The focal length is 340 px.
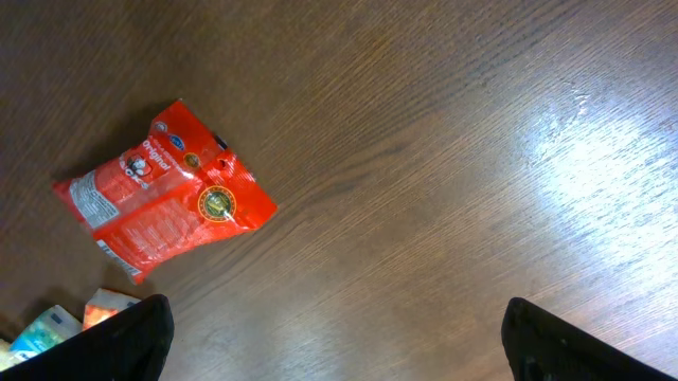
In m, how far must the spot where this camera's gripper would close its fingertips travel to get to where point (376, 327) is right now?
0.261

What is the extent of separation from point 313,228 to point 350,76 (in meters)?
0.128

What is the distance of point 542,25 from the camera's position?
220 mm

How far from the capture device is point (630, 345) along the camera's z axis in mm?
313

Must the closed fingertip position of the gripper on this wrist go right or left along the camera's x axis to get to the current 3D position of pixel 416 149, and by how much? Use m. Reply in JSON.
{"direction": "right", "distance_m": 0.061}

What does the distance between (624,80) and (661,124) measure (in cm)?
4.3

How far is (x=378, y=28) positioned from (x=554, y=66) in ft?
0.395

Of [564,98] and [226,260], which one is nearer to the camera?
[564,98]

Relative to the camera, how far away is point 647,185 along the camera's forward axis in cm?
25.3

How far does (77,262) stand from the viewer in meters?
0.338

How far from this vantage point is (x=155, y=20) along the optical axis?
24.2cm

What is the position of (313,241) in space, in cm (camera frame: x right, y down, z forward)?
(-2.0, 4.6, 30.1)

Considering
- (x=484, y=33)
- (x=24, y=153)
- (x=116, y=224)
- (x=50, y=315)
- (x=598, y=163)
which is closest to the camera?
(x=484, y=33)

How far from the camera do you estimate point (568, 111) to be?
0.782 ft

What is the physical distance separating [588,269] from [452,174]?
146 millimetres

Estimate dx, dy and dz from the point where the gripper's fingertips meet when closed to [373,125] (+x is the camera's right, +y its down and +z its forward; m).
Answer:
(0.028, -0.082, 0.161)

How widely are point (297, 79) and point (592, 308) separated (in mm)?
319

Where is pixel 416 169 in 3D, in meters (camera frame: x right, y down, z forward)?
(0.063, -0.015, 0.266)

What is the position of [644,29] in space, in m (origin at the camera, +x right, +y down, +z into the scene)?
(0.194, -0.101, 0.215)

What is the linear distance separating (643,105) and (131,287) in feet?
1.500

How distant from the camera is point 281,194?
28.6cm

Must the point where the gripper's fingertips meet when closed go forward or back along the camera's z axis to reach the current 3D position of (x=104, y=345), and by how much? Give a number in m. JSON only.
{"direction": "back", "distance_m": 0.026}

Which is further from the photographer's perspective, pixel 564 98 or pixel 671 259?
pixel 671 259

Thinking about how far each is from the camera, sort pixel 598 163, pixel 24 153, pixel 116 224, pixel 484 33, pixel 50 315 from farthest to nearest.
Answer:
pixel 50 315 > pixel 24 153 > pixel 116 224 > pixel 598 163 > pixel 484 33

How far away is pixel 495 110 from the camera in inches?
9.56

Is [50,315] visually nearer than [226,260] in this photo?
No

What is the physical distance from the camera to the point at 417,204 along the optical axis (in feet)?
0.910
